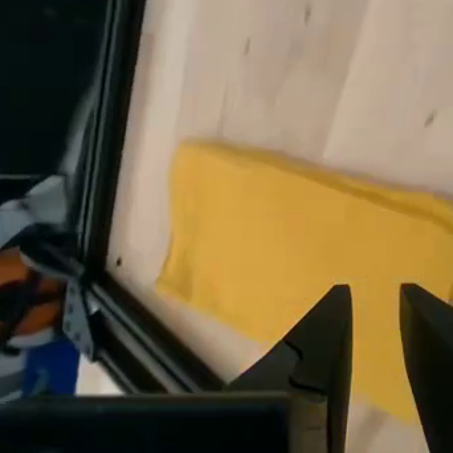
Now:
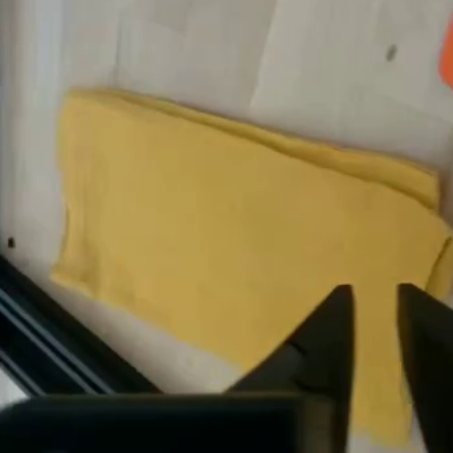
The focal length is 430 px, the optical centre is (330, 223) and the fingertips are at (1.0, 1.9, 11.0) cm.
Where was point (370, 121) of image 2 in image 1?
[413, 169]
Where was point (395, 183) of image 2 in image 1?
[430, 216]
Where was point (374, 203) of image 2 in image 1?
[413, 231]
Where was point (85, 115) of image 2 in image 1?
[194, 161]
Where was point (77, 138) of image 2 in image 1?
[186, 178]
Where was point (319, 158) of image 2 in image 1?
[373, 196]
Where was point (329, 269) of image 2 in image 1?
[376, 283]
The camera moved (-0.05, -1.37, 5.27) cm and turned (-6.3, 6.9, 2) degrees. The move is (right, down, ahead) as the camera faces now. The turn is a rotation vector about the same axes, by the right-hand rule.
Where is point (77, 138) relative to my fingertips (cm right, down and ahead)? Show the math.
In image 1: (186, 178)
Lens distortion: small
Corrected for the turn = (186, 178) rotated by (6.3, -6.9, -2) degrees = (120, 132)
Parallax in x = 120 - 77 = 43 px
Pixels from centre = 120 - 330 = -210 px
Depth = (focal length · move right - pixels from centre · move ahead) / parallax = (430 · (-0.05) - (-210) · 5.27) / 43 = (-21.5 - (-1106.7)) / 43 = 1085.2 / 43 = 25.2 cm
Right of the camera ≈ -15.0 cm
Down from the camera ≈ -5.1 cm
From the fingertips = (right, down, depth) - fingertips = (-15.0, -5.1, 25.2) - (1.0, 1.9, 11.0) = (-16.0, -7.0, 14.2) cm
Would closing now pinch that exact spot? no
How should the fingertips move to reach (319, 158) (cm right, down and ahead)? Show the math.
In image 1: (373, 196)
Lens distortion: small, but the point shifts too little to triangulate reliably
Estimated depth ≈ 17.7 cm
Right of the camera = (x - centre x) · depth / focal length = (319 - 330) · 17.7 / 430 = -0.5 cm
Down from the camera = (y - centre y) · depth / focal length = (158 - 223) · 17.7 / 430 = -2.7 cm
From the fingertips = (right, down, depth) - fingertips = (-0.5, -2.7, 17.7) - (1.0, 1.9, 11.0) = (-1.5, -4.6, 6.7) cm
Would closing now pinch that exact spot? no
